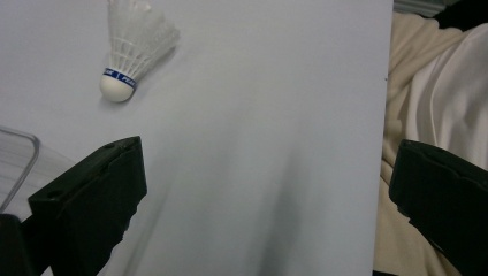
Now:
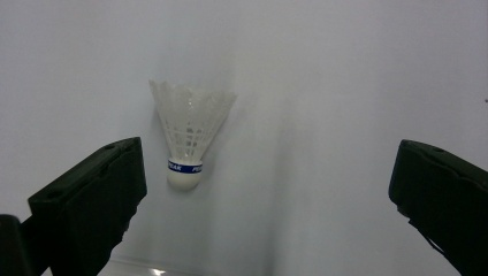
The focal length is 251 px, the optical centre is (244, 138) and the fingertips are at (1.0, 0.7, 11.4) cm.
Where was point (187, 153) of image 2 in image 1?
[126, 63]
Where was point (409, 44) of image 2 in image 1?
[330, 33]
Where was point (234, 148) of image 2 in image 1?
[169, 82]
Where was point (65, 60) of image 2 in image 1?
out of view
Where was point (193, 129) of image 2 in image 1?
[142, 43]
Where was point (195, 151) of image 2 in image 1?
[134, 64]
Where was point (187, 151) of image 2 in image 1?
[127, 61]
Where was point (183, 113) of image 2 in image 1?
[137, 24]
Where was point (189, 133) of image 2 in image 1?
[136, 45]
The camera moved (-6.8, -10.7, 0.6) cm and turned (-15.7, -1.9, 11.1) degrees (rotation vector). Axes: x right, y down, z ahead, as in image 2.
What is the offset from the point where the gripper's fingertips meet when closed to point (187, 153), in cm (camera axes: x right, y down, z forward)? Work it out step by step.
Same point in image 1: (126, 63)
Lens distortion: small
With the camera's turn undone = (126, 63) rotated by (15.7, 1.9, -11.1) degrees = (103, 9)
Parallax in y = 9 - 153 = -144 px
Pixels from centre = 9 - 138 = -129 px
Depth = (focal length · move down - pixels from centre · move ahead) / parallax = (251 · (-10.7) - (-129) · 0.6) / (-144) = (-2685.7 - (-77.4)) / (-144) = -2608.3 / (-144) = 18.1 cm
Right of the camera = (x - centre x) · depth / focal length = (187 - 244) · 18.1 / 251 = -4.1 cm
Down from the camera = (y - centre y) · depth / focal length = (153 - 138) · 18.1 / 251 = 1.1 cm
From the fingertips = (right, down, depth) - fingertips = (-4.1, 1.1, 18.1) - (1.0, 0.7, 11.4) = (-5.1, 0.4, 6.7) cm
Is that point where the fingertips would close? no
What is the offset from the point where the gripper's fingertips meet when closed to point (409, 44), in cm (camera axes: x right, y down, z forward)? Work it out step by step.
Same point in image 1: (330, 33)
Lens distortion: small
With the camera's turn undone = (330, 33) rotated by (15.7, 1.9, -11.1) degrees = (323, -83)
Parallax in y = -83 - 44 = -127 px
Pixels from centre = -83 - 138 = -221 px
Depth = (focal length · move down - pixels from centre · move ahead) / parallax = (251 · (-10.7) - (-221) · 0.6) / (-127) = (-2685.7 - (-132.6)) / (-127) = -2553.1 / (-127) = 20.1 cm
Right of the camera ≈ 13.4 cm
Down from the camera ≈ -7.7 cm
From the fingertips = (right, down, depth) - fingertips = (13.4, -7.7, 20.1) - (1.0, 0.7, 11.4) = (12.4, -8.4, 8.7) cm
Is that point where the fingertips would close? no
